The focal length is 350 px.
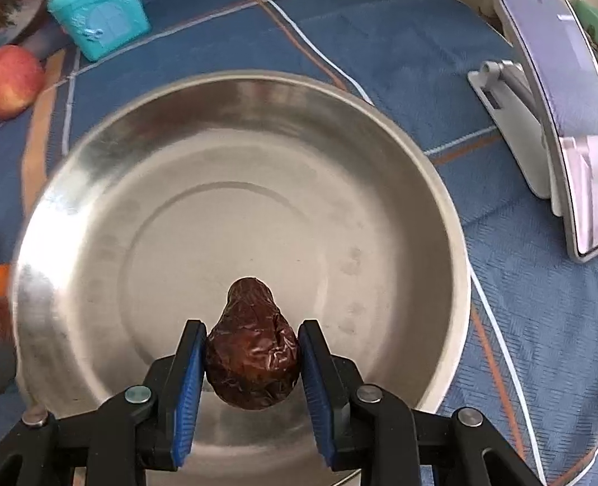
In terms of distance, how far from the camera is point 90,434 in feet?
0.200

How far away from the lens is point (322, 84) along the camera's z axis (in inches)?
6.79

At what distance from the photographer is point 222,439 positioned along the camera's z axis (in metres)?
0.138

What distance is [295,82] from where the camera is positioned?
176mm

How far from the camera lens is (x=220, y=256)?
175 mm

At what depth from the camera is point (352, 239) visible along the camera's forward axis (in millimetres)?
172

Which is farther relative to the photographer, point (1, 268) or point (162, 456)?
point (1, 268)

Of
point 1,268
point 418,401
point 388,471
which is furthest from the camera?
point 1,268

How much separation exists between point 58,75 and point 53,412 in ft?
1.017

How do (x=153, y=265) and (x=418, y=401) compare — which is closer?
(x=418, y=401)

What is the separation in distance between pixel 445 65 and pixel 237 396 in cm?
25.5

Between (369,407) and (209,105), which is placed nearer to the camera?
(369,407)

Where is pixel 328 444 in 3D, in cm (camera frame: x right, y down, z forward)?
(0.8, 4.5, 6.8)

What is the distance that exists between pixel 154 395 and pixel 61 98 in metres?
0.287

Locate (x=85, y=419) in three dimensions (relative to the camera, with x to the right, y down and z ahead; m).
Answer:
(-0.051, 0.045, 0.065)

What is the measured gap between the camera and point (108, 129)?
0.174 meters

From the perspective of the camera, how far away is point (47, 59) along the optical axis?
27.3cm

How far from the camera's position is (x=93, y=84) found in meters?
0.231

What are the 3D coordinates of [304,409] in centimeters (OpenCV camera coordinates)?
(0.4, 7.5, 14.3)

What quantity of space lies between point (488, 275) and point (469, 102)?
12.2 cm

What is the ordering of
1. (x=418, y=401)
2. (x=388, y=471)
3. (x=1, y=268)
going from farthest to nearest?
(x=1, y=268)
(x=418, y=401)
(x=388, y=471)

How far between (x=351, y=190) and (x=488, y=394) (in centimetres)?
12.8

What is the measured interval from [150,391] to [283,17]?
11.40 inches
